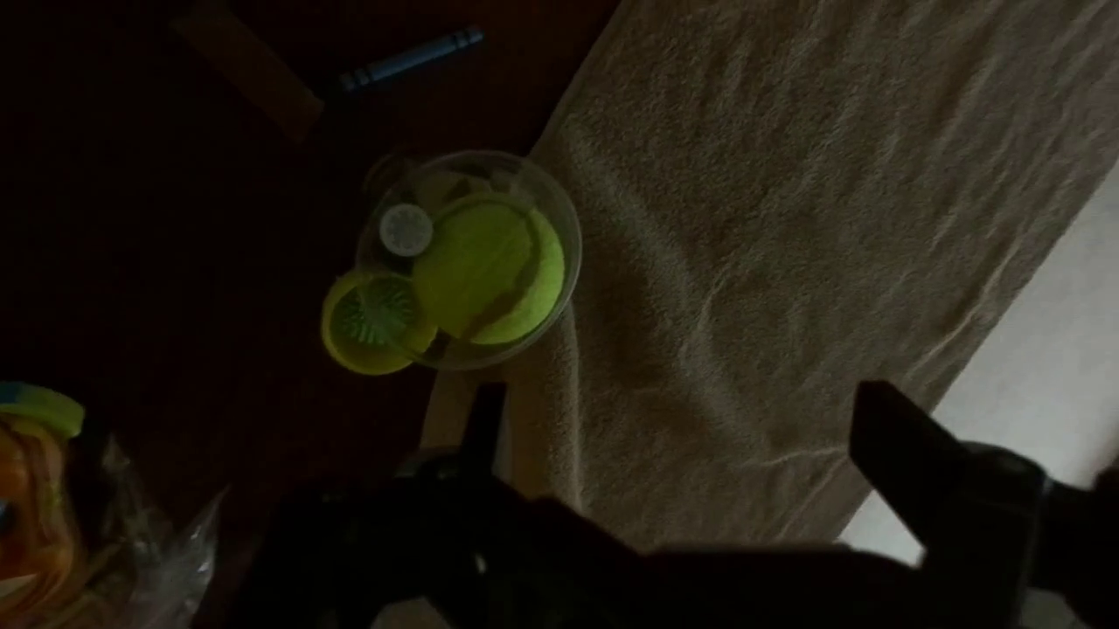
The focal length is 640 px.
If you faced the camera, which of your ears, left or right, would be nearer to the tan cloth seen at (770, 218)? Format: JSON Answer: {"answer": "left"}
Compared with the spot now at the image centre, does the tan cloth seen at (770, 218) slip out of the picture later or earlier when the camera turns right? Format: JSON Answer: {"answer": "later"}
